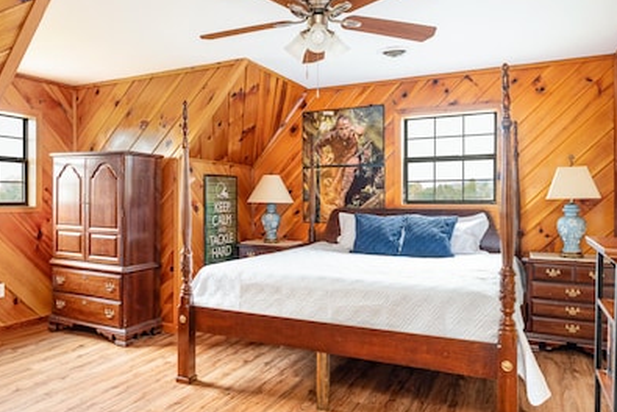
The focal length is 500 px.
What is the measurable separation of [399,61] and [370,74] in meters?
0.50

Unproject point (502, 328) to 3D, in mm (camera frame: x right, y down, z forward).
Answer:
(960, 604, 2696)

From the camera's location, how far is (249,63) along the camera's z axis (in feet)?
14.0

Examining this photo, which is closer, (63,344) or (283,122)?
(63,344)

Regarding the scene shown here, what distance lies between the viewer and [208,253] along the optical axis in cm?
491

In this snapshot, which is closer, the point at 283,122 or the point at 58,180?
the point at 58,180

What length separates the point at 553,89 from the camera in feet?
15.1

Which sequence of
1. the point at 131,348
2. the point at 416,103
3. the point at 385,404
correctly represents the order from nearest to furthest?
1. the point at 385,404
2. the point at 131,348
3. the point at 416,103

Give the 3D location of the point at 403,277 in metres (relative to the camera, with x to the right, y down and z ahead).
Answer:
(0.58, 0.43, 3.26)

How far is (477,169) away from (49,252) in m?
4.24

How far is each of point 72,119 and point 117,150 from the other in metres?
1.14

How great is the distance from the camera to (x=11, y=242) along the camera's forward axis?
14.7ft

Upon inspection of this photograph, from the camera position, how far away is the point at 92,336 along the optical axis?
4418mm

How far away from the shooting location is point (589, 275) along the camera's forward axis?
4.08m

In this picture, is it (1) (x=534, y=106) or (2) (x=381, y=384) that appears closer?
(2) (x=381, y=384)

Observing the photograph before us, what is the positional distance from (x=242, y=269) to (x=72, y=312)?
81.4 inches

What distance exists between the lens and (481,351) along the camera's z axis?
9.02 feet

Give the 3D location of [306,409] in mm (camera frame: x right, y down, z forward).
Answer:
(-23, 1197, 3115)

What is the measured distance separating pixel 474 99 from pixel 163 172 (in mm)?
3001

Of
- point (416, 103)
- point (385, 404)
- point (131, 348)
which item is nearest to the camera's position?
point (385, 404)

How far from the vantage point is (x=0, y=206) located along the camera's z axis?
4427mm

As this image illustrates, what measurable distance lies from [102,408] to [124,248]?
1.49 metres

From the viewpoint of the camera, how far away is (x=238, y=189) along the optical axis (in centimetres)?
544
